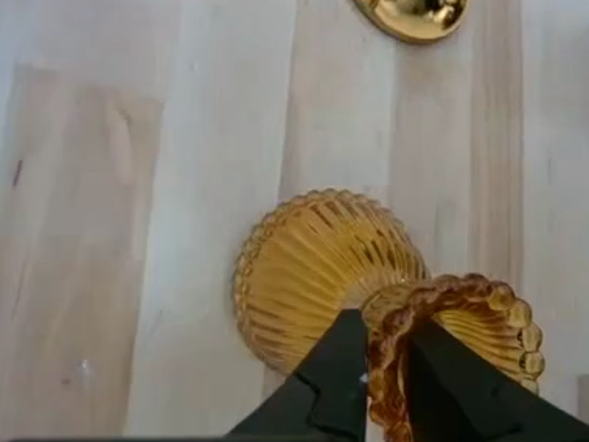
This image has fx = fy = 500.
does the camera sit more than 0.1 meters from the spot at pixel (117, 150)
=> yes
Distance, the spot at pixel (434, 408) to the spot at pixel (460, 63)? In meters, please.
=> I get 0.199 meters.
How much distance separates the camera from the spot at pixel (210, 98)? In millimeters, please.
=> I'd say 183 millimeters.
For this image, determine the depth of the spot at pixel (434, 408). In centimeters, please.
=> That's 7.4 centimeters.
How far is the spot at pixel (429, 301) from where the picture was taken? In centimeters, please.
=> I'd estimate 10.1 centimeters.
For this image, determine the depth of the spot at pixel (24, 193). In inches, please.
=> Its depth is about 6.1 inches.
